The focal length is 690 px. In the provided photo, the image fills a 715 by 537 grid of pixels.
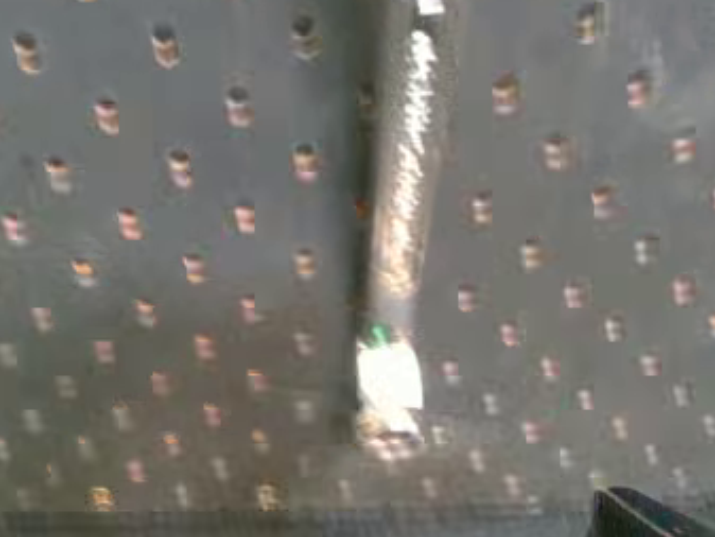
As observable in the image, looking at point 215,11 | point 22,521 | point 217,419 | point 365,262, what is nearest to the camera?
point 215,11

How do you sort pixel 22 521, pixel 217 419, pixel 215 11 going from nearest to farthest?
1. pixel 215 11
2. pixel 217 419
3. pixel 22 521

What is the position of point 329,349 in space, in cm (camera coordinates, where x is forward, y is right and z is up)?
(17.7, -0.8, -2.1)

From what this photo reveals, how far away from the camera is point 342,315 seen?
0.560ft

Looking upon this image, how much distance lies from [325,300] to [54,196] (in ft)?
0.220

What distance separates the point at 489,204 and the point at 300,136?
45 millimetres

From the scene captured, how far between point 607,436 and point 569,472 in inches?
0.72

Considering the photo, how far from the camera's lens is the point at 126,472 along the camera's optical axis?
0.200 metres

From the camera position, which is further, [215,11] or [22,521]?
[22,521]

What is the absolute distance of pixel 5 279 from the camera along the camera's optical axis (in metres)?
0.150

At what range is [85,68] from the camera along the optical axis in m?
0.123

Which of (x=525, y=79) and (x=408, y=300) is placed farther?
(x=408, y=300)

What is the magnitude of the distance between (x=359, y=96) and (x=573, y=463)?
14.2cm

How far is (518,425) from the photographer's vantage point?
20.6 centimetres

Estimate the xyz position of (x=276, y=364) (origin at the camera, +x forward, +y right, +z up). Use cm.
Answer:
(17.8, -2.1, -2.5)

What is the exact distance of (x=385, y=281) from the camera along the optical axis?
0.164 metres

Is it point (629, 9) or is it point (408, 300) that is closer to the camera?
point (629, 9)

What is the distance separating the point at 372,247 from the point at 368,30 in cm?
4.9

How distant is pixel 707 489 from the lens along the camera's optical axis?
237 mm

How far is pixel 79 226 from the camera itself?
0.144m

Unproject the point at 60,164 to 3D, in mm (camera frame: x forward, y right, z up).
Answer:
(135, -61, 22)

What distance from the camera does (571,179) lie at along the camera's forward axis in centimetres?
15.4

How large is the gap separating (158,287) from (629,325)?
117 mm
